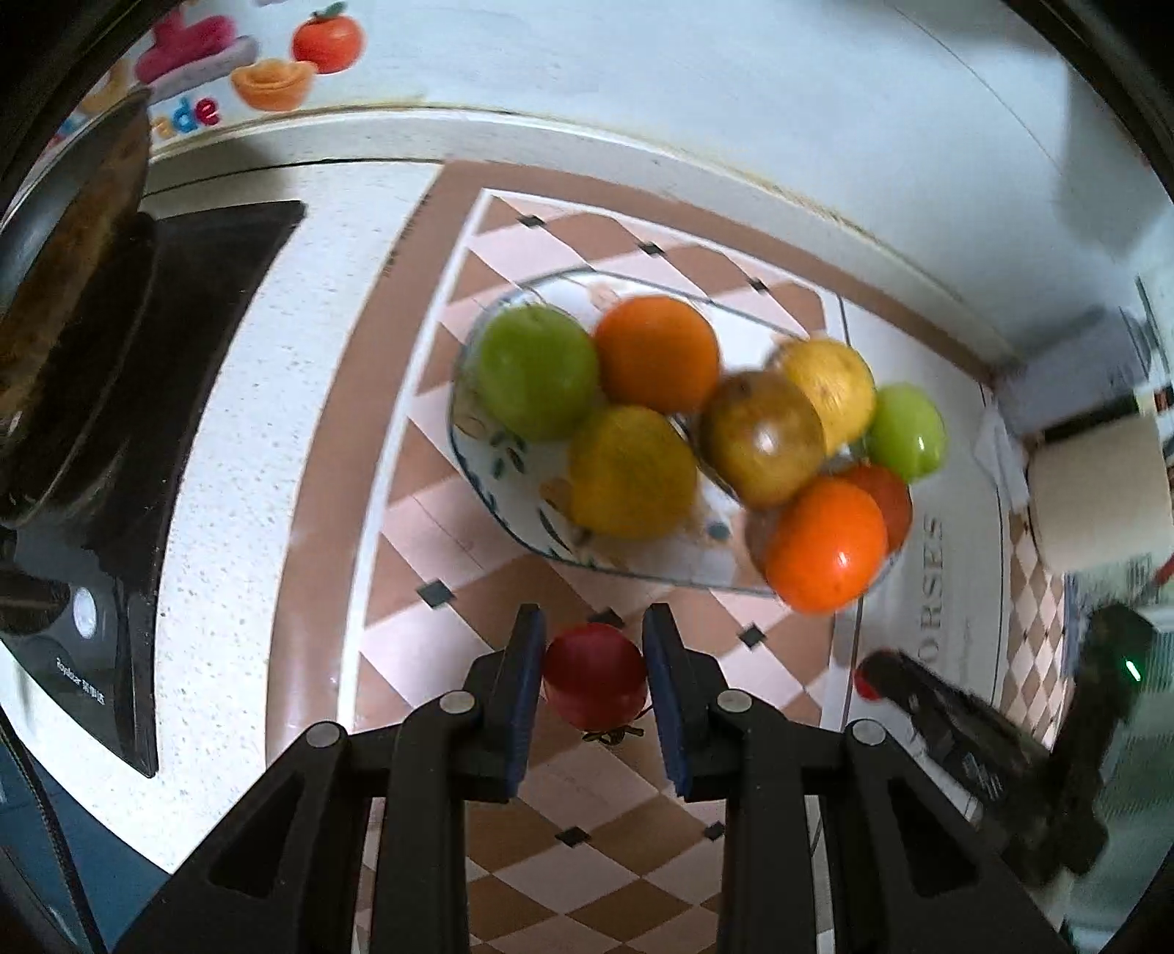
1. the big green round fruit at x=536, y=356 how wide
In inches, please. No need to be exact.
2
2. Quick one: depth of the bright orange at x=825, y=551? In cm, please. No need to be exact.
17
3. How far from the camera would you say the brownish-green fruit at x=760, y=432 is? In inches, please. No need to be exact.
7
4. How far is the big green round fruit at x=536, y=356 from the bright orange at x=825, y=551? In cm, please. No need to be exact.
14
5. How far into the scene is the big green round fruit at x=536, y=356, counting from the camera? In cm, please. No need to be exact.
17
